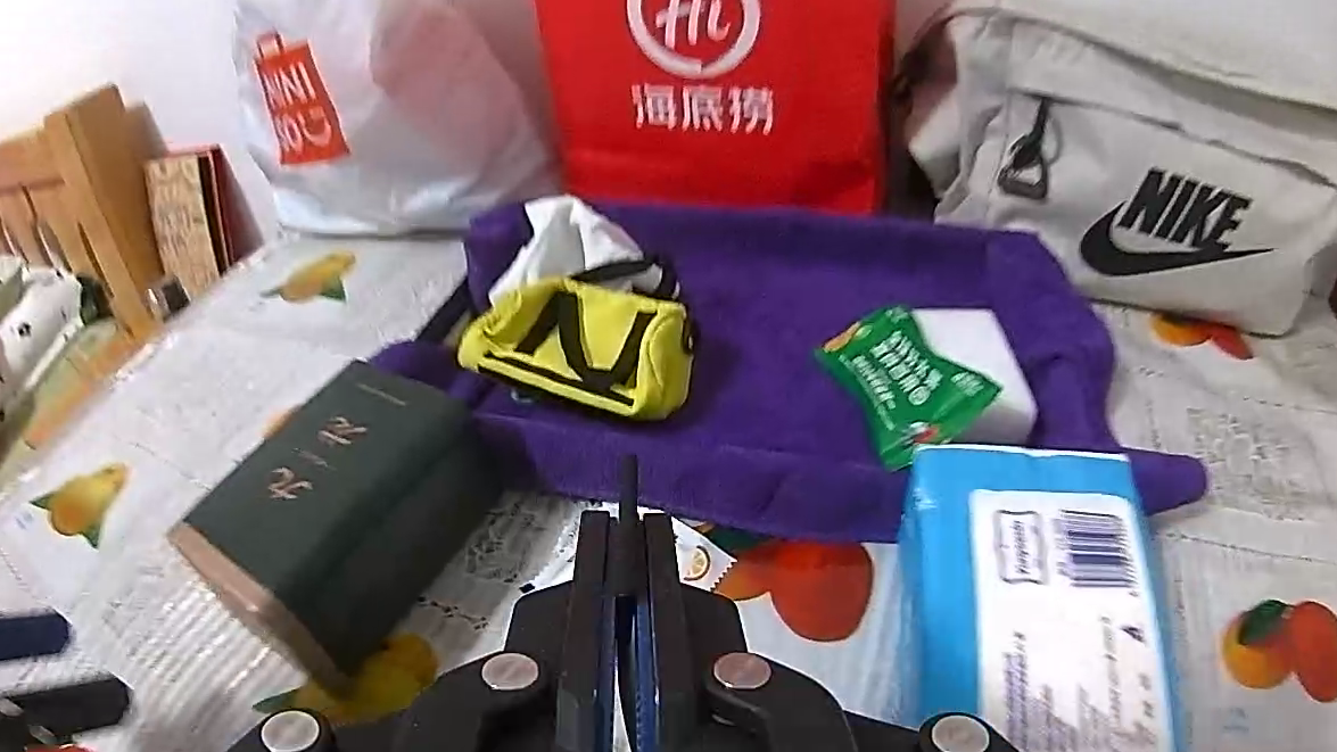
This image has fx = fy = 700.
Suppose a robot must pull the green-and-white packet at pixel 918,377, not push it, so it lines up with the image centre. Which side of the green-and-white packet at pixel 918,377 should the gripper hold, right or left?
left
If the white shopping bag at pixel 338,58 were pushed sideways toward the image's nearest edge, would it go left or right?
left
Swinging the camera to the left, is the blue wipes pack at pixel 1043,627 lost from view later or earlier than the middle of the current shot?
earlier
